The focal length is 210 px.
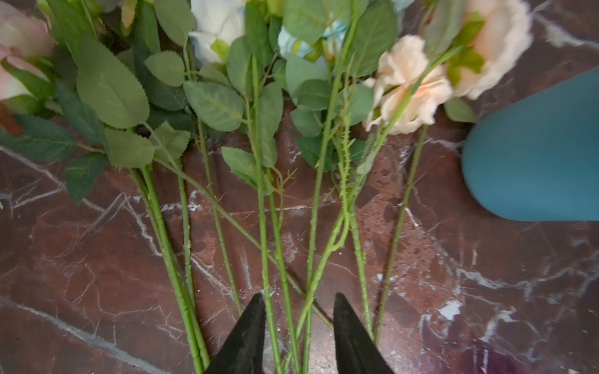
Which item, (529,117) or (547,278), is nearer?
(529,117)

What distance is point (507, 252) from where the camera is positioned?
20.5 centimetres

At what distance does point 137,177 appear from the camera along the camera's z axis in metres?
0.19

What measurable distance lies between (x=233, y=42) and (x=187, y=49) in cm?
4.9

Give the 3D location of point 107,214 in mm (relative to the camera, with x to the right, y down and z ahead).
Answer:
(-192, 26, 209)

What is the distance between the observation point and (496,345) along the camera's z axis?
19.6 cm

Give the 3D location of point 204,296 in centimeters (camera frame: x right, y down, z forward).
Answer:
(-9.1, 9.8, 20.1)

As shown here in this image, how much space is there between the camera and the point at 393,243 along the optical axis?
200 millimetres

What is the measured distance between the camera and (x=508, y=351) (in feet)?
0.64

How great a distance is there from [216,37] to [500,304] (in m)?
0.34

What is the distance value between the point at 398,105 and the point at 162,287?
0.27m

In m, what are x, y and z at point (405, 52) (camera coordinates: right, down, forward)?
(0.081, -0.095, 0.159)

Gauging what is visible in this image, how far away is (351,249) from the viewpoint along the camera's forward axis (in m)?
0.21

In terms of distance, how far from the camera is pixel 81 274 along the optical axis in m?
0.20

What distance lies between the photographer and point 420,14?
0.23 meters

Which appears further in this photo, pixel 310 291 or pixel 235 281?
pixel 235 281

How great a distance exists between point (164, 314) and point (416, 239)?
0.25 meters

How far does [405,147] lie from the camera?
8.49 inches

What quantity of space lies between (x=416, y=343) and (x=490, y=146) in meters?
0.18

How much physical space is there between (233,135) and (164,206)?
0.10m
